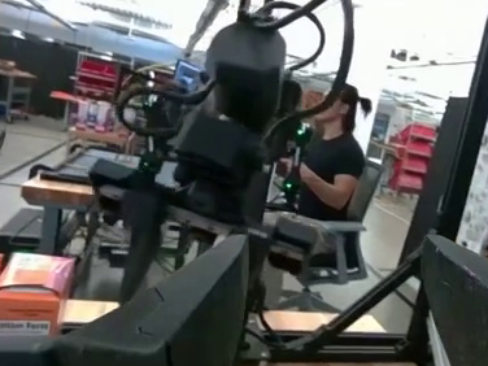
(1) Along the approach direction, how far must the gripper still advance to reach the orange box located at (30, 291)?
Solution: 129 millimetres
(2) Which way should the end effector shift to line up with the orange box located at (30, 291), left or right?
Solution: Left
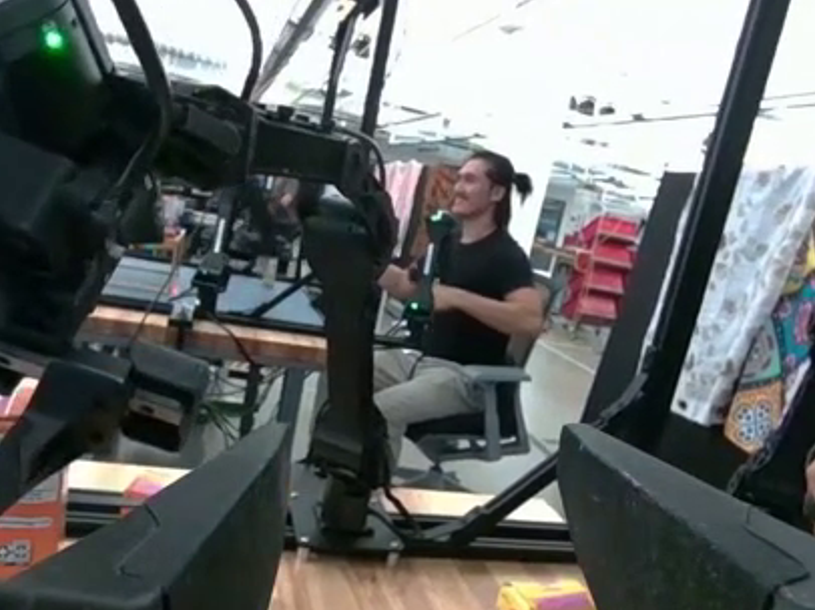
(3) Along the approach direction, how far must the gripper still advance to reach the orange box located at (19, 540)?
Solution: 175 millimetres
(4) Which way should the end effector shift to line up with the orange box located at (19, 540), left or right?
Solution: Left
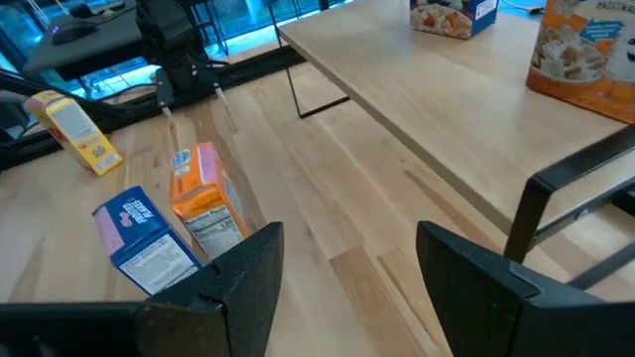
(5) Along the approach direction, how far must the gripper still advance to reach the orange box located at (203, 197)?
Solution: 136 millimetres
(6) Which way should the end effector shift to line up with the orange box located at (203, 197), left or right?
Solution: Left
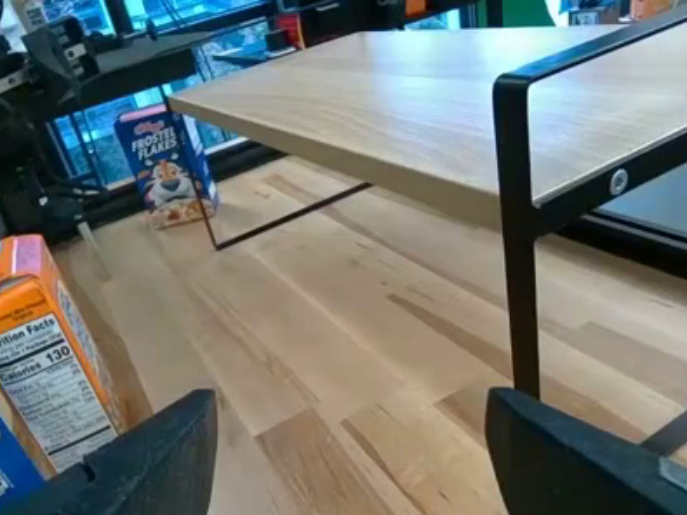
(7) Along the approach direction, how far must the gripper still advance to reach the orange box located at (18, 314)?
Solution: 143 millimetres
(8) Which way should the end effector shift to line up with the orange box located at (18, 314), left or right?
Solution: Left
